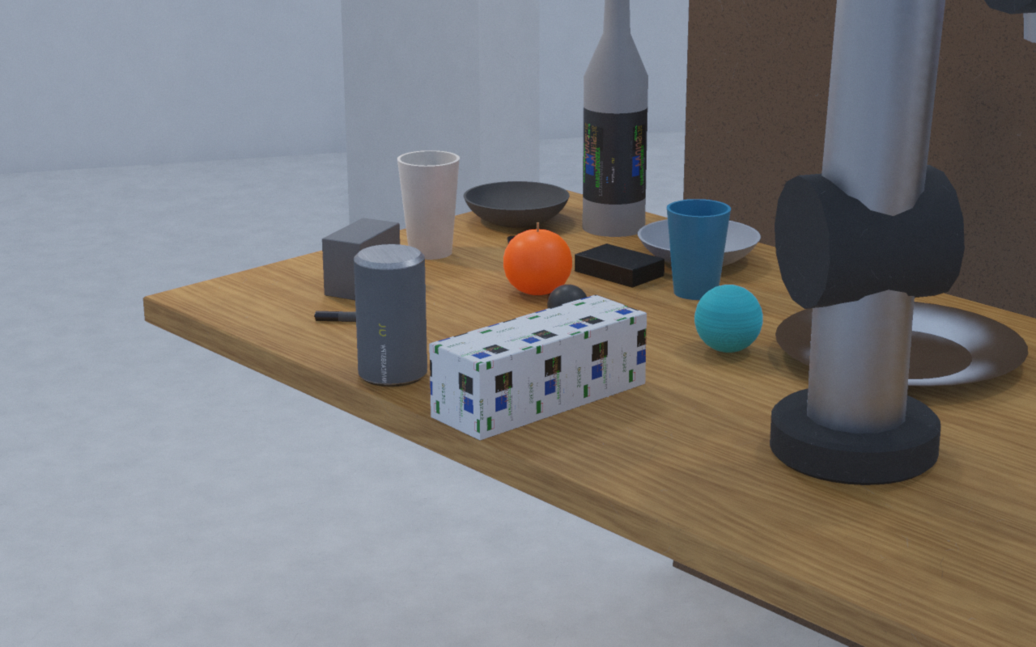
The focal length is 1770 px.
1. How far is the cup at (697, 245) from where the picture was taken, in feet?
Roughly 6.1 feet
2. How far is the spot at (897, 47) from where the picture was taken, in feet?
Roughly 4.4 feet
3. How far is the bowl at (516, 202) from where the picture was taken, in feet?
Roughly 7.3 feet
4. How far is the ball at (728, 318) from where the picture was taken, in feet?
Roughly 5.6 feet
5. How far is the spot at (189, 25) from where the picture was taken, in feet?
Roughly 16.1 feet
